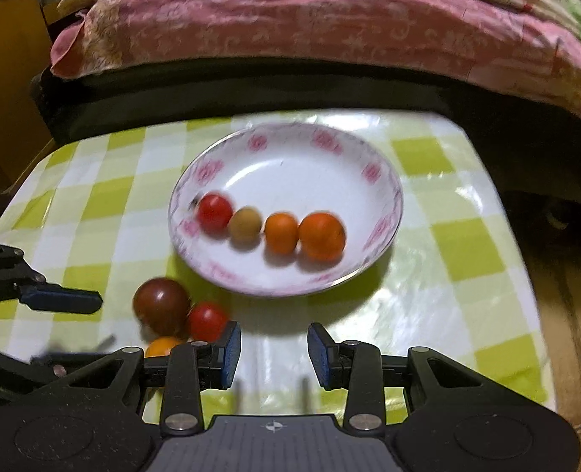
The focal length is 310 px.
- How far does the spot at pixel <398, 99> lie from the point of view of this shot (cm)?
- ~32.7 centimetres.
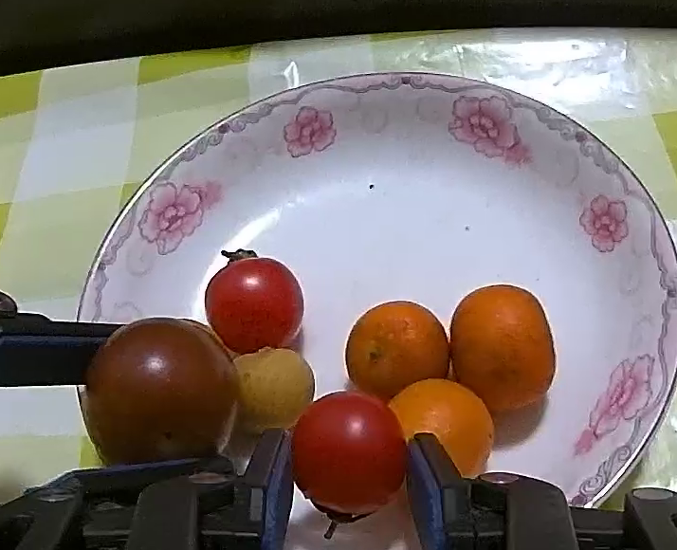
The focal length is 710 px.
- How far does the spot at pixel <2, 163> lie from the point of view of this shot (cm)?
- ~30.4 centimetres.
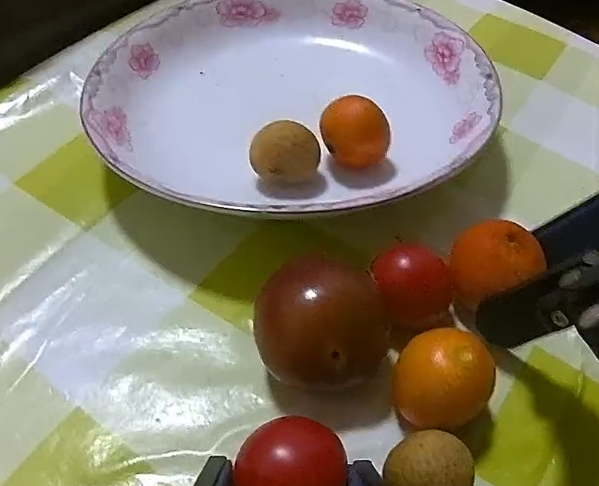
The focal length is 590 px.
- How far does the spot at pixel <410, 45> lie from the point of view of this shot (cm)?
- ~28.7 centimetres.
